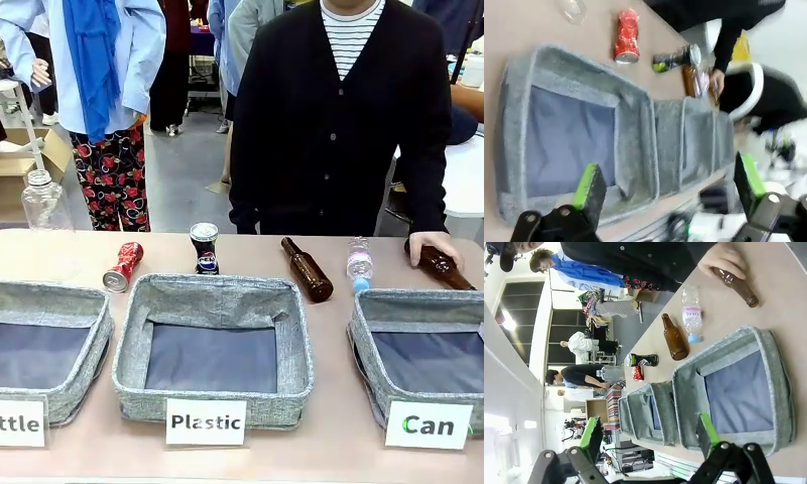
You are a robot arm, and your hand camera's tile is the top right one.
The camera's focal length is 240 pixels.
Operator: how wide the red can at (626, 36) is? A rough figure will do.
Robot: Approx. 5 centimetres
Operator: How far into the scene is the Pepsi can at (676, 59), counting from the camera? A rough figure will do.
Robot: Approx. 63 centimetres
